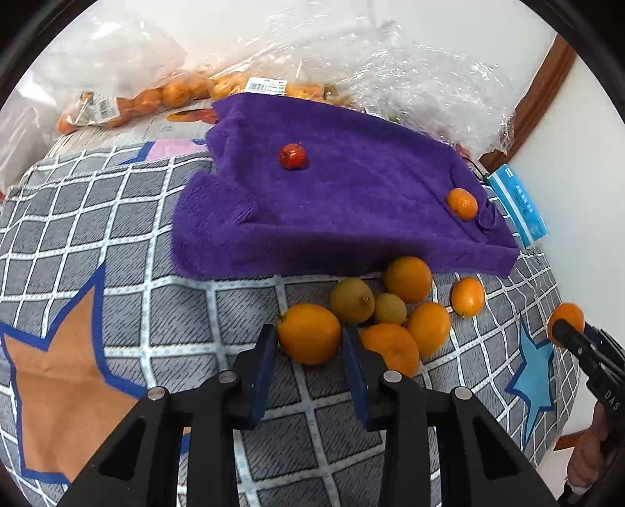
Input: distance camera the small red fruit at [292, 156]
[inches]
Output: The camera is 7.4 in from the small red fruit at [292, 156].
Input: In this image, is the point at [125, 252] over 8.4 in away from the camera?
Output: No.
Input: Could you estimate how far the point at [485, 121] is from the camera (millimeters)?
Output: Depth: 326 mm.
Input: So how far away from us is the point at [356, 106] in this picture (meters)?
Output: The depth is 0.271 m.
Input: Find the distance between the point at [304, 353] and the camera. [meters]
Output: About 0.110 m.
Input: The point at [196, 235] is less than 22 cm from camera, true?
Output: Yes.
